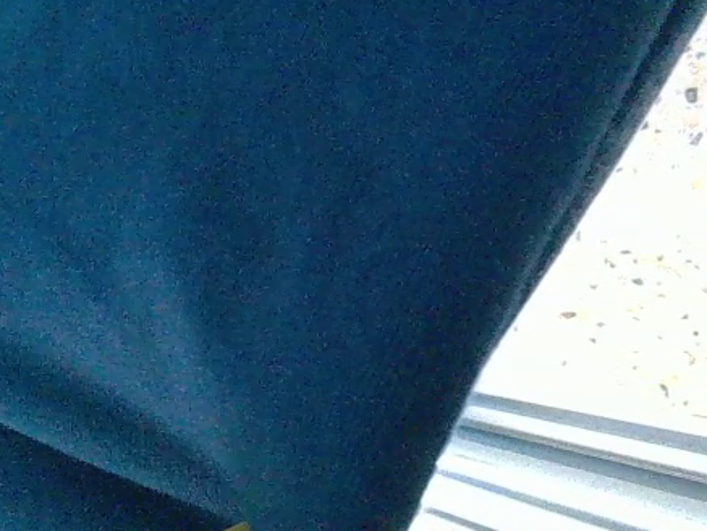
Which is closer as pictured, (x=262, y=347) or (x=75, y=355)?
(x=262, y=347)

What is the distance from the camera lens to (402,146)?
0.392 feet

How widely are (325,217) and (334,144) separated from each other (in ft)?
0.054

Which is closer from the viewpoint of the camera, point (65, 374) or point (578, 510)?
point (65, 374)

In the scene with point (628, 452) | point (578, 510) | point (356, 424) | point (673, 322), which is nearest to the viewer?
point (356, 424)

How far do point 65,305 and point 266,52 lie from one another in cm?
7.1

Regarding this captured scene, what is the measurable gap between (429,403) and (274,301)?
0.034 metres

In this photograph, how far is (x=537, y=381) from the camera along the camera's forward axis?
0.212m

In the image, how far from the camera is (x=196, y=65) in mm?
148

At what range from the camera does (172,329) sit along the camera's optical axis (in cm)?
12.0

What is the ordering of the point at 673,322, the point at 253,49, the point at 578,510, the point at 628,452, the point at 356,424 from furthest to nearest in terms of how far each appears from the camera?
1. the point at 578,510
2. the point at 628,452
3. the point at 673,322
4. the point at 253,49
5. the point at 356,424

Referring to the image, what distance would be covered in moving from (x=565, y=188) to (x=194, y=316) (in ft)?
0.234

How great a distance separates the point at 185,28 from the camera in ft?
0.505

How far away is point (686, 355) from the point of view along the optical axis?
0.174m

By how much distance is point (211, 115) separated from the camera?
140mm

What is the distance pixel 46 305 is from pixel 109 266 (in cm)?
1.8

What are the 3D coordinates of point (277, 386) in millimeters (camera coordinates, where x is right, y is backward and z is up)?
(-13, -104, -20)

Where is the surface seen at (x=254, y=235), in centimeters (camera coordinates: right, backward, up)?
(-1.9, -12.3, 0.6)

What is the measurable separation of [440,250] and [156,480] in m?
0.069

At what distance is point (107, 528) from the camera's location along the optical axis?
0.402ft

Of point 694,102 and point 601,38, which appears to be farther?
point 694,102

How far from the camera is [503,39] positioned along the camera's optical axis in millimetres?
121

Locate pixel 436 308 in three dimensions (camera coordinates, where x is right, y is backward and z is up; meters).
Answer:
(0.013, -0.104, -0.007)
